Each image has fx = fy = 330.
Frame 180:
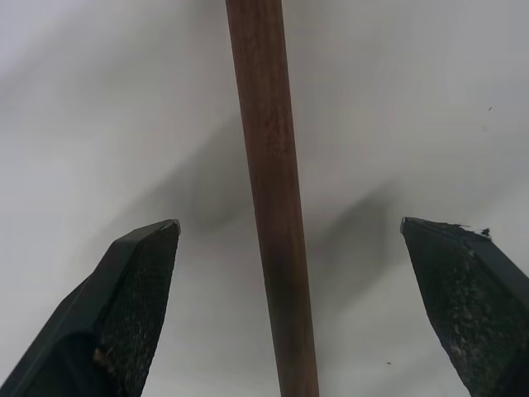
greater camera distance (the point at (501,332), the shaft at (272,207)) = the shaft at (272,207)
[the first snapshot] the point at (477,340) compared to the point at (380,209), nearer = the point at (477,340)
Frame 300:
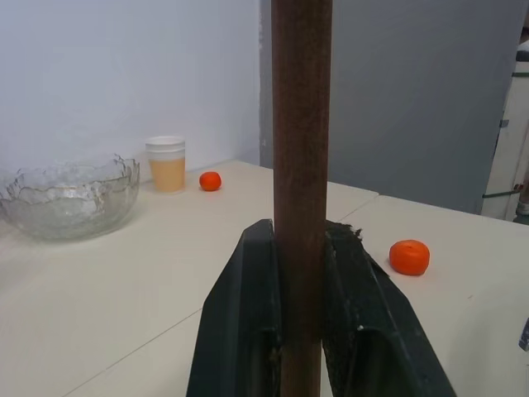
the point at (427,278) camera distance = 37.2 centimeters
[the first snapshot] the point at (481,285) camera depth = 6.5 centimeters
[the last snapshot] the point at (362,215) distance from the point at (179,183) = 34.8 centimeters
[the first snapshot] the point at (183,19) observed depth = 10.4 centimeters
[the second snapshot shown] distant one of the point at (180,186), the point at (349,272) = the point at (180,186)
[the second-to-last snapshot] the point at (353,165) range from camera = 12.0 centimeters
